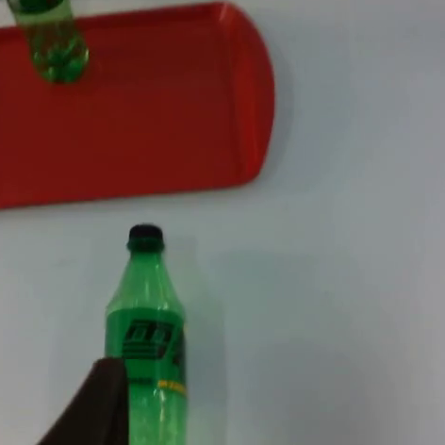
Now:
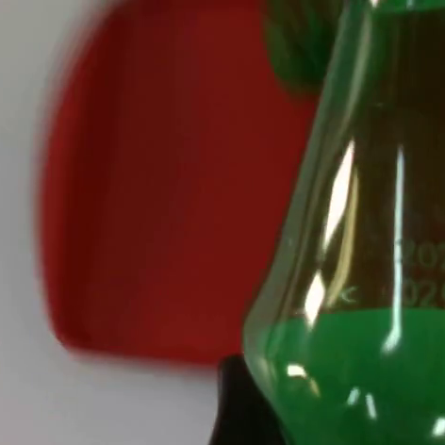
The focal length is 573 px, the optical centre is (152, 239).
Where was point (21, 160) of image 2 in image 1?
out of view
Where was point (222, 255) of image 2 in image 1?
[4, 146]
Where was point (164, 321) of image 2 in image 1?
out of view
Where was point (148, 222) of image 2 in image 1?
out of view
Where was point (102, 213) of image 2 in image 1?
out of view
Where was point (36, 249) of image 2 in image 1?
out of view
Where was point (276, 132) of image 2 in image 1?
[31, 76]
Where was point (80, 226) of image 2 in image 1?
out of view
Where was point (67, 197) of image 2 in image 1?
out of view
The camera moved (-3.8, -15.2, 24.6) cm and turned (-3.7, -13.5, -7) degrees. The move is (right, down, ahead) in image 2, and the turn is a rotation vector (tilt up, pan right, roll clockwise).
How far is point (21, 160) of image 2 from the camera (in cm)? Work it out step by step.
Match in image 1: out of view, so can't triangulate
Depth: about 43.1 cm
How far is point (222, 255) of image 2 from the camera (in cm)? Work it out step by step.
Match in image 1: (4, 146)
Lens distortion: small
With the camera's turn undone = (4, 146) rotated by (3.7, 13.5, 7) degrees = (155, 102)
Parallax in y = 102 - 255 = -153 px
Pixels from centre = 102 - 239 = -137 px
Depth = (focal length * move down - pixels from centre * move ahead) / parallax = (573 * (-15.2) - (-137) * 24.6) / (-153) = (-8709.6 - (-3370.2)) / (-153) = -5339.4 / (-153) = 34.9 cm
